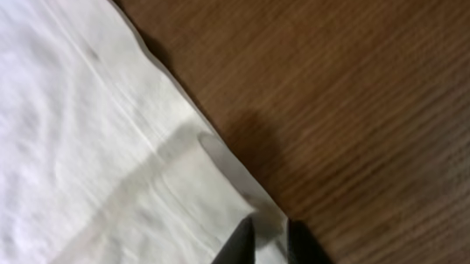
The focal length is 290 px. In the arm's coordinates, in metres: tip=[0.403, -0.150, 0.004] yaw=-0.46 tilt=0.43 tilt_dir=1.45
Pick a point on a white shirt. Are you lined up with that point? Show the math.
White shirt: pixel (87, 146)
Spot straight below the gripper: (282, 218)
Gap right in the image ~ -0.085 m
Gap up in the image ~ 0.025 m
Image right, in the arm's axes = (cos(yaw), sin(yaw)) = (cos(-0.46), sin(-0.46)) = (0.896, -0.444)
Image up, in the arm's axes = (-sin(yaw), cos(yaw)) = (0.444, 0.896)
Move = gap right * image right + gap up * image up = -0.085 * (0.896, -0.444) + 0.025 * (0.444, 0.896) = (-0.065, 0.060) m
Target = tip + move = (0.403, -0.150) + (-0.065, 0.060) = (0.338, -0.090) m
Length of the move = sqrt((-0.065)**2 + 0.060**2) = 0.088 m
Lined up (within 0.02 m)? 0.088 >= 0.02, so no
